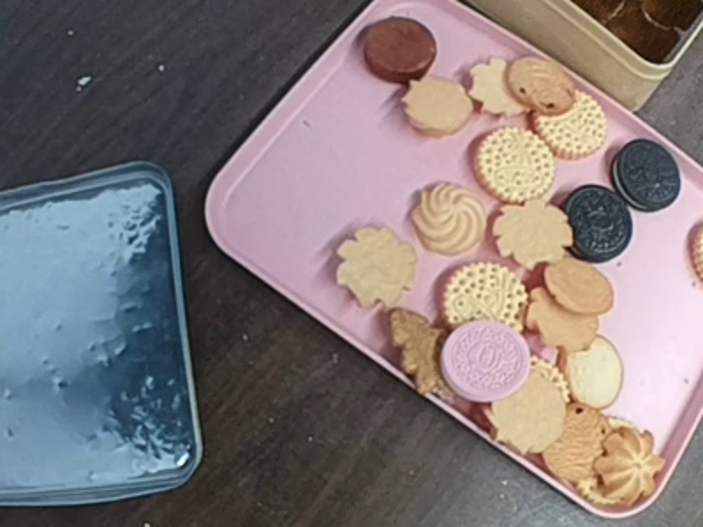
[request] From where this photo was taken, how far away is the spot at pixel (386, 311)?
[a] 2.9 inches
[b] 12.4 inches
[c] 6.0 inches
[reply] [b]
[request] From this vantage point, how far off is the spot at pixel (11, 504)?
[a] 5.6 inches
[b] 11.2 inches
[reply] [b]
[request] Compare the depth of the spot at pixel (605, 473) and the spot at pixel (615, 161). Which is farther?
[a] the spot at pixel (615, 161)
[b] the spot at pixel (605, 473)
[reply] [a]
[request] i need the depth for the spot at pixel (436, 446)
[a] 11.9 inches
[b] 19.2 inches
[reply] [a]
